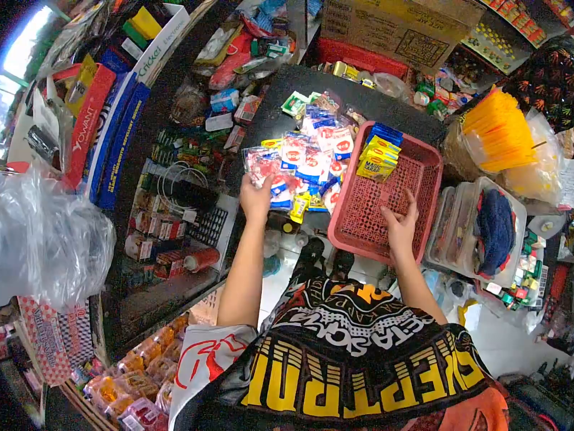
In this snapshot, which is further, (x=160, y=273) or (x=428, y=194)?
(x=160, y=273)

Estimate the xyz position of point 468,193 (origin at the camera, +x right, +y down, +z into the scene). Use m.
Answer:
(0.343, -0.043, 0.313)

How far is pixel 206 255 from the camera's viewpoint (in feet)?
2.042

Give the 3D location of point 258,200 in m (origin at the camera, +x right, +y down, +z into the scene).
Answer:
(-0.053, -0.027, 0.409)

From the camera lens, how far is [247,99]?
567 mm

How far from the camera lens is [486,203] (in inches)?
10.31

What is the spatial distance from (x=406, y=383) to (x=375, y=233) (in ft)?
1.253

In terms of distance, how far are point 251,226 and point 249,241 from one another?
0.089 feet

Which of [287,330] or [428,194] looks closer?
[287,330]

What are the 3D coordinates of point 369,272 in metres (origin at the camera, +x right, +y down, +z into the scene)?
(0.448, 0.313, 1.126)

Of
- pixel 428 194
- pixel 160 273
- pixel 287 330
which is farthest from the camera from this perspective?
pixel 160 273

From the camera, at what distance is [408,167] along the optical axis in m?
0.480

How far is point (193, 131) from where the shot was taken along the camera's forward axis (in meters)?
0.651

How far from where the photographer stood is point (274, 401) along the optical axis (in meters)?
0.132

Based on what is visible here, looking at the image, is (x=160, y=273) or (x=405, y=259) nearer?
(x=405, y=259)

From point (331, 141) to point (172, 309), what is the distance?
0.538 m

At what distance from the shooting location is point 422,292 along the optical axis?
309mm

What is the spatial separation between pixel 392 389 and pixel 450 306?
110.6 centimetres

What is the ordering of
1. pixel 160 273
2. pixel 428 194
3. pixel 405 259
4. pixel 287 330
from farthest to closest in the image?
pixel 160 273
pixel 428 194
pixel 405 259
pixel 287 330

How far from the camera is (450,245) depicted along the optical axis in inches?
13.32

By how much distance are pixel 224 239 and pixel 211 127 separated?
0.351 metres

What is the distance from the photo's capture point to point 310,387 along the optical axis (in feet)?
0.474

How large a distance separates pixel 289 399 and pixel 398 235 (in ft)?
1.036
